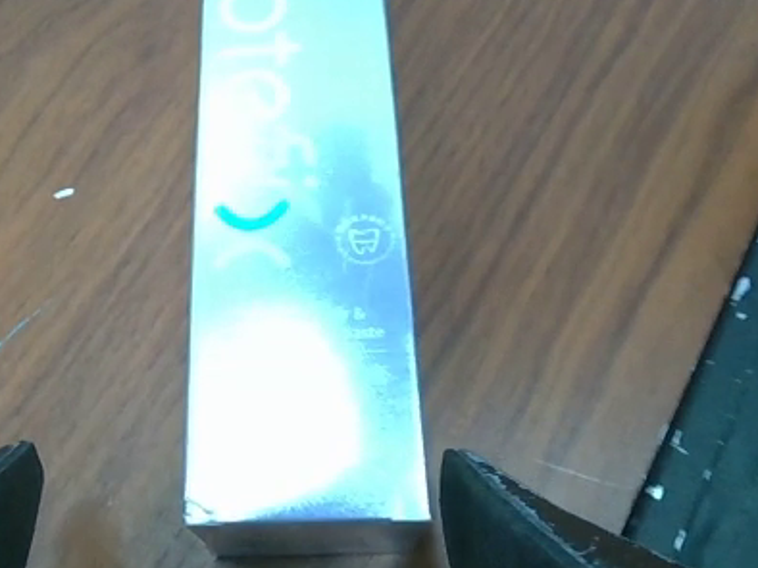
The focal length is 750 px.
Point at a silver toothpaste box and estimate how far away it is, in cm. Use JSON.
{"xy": [303, 411], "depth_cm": 13.4}
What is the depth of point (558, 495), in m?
0.163
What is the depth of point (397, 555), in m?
0.160
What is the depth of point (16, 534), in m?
0.137
